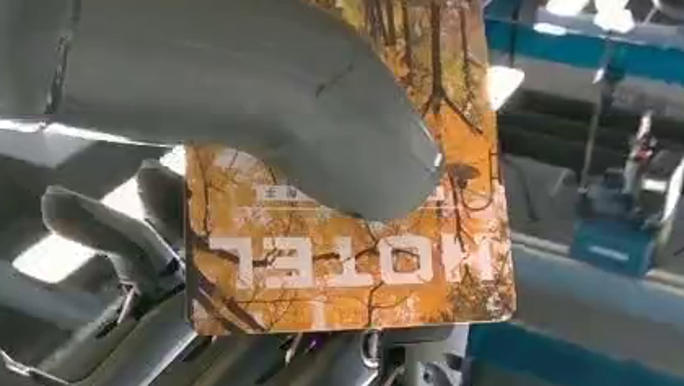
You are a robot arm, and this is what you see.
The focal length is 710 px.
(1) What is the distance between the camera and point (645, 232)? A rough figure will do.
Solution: Roughly 2.2 meters.
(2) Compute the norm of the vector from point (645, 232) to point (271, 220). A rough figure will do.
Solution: Roughly 2.3 meters.
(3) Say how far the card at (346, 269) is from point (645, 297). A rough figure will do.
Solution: Roughly 2.6 meters.
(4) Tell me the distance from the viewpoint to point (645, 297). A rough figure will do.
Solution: Roughly 2.4 meters.
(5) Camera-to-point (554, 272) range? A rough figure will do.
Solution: Roughly 2.6 meters.
